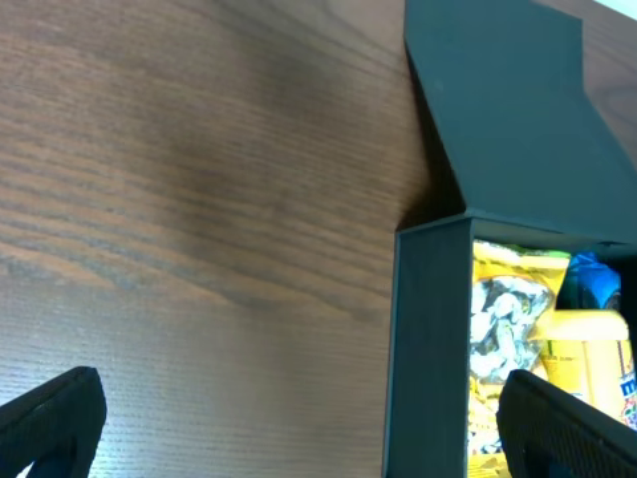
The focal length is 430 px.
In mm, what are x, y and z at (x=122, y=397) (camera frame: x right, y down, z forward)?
(-118, 96, 253)

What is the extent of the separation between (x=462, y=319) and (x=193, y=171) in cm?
19.3

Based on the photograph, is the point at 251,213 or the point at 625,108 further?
the point at 625,108

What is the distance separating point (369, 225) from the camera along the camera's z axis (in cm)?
32.7

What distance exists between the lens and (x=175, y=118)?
0.28 meters

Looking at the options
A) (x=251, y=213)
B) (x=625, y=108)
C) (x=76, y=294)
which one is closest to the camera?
(x=76, y=294)

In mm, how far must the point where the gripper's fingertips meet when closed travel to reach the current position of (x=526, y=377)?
48

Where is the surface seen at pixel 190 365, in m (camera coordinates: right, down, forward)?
(-0.081, 0.080, 0.269)

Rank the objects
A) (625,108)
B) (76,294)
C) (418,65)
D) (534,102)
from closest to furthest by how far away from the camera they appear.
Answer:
(76,294) < (418,65) < (534,102) < (625,108)

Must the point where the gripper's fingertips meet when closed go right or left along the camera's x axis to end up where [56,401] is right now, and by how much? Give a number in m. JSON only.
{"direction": "left", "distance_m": 0.043}

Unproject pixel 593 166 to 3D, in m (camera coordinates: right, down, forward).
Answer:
(0.218, -0.057, 0.350)

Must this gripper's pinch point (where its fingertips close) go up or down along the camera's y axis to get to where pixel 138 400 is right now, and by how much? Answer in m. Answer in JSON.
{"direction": "down", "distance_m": 0.064}

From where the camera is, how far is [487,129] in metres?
0.32

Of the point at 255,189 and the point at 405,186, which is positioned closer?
the point at 255,189

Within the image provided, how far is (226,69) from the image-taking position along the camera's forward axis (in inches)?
11.83

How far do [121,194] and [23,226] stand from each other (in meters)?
0.06

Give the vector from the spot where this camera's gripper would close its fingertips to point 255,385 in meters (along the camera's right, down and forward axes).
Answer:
(-0.036, 0.063, 0.187)

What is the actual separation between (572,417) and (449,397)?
194mm

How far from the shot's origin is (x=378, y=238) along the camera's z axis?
32.9 cm

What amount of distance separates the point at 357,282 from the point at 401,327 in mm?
45

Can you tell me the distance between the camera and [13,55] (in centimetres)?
25.2

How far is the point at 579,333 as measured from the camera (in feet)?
0.99

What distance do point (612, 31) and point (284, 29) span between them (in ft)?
1.19

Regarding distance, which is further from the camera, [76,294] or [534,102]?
[534,102]

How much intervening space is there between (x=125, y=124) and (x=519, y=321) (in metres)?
0.29

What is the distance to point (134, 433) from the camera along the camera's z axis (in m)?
0.25

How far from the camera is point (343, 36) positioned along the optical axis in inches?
13.33
